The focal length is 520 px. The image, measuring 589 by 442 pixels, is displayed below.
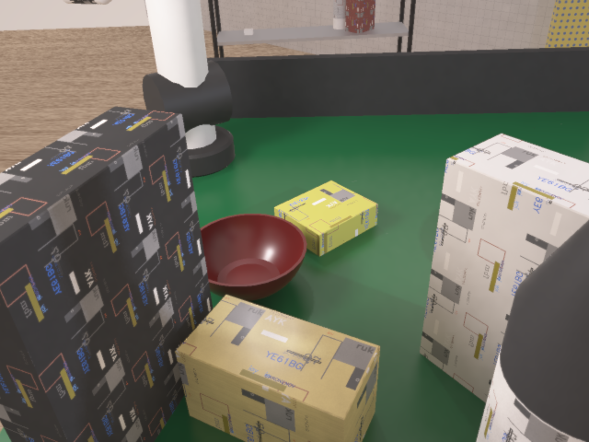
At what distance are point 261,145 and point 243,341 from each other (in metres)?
0.49

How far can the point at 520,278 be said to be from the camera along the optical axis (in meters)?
0.34

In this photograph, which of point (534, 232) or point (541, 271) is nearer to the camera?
point (541, 271)

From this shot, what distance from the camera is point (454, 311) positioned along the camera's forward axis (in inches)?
15.99

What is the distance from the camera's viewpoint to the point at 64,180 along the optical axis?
0.28 metres

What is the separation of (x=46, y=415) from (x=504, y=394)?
243mm

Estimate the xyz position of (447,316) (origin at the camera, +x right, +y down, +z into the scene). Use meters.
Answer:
(0.120, 0.074, 0.414)

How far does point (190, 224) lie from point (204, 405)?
0.14m

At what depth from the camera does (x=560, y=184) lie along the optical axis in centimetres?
32.3

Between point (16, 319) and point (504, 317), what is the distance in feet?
1.00

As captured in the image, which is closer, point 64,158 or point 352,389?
point 64,158

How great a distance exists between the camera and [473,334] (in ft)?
1.31

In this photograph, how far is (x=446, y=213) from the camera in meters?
0.38

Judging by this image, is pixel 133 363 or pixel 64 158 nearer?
pixel 64 158

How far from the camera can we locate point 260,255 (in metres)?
0.57

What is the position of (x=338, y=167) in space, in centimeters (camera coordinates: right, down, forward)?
(6.2, -7.7, 75.5)

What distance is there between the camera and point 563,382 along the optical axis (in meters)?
0.21

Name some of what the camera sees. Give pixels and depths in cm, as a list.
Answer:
- box (329, 215): 59.4 cm
- bowl (251, 254): 57.5 cm
